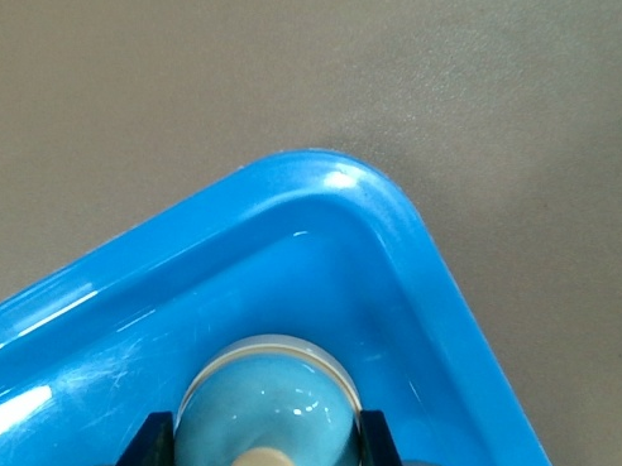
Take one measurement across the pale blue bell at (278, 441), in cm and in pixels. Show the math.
Actual size ≈ 5.2 cm
Endpoints: (176, 439), (356, 443)
Apparent size = √((356 − 176)² + (443 − 439)²) = 180 px
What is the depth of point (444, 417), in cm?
16.2
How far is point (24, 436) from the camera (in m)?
0.174
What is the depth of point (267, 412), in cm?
13.0
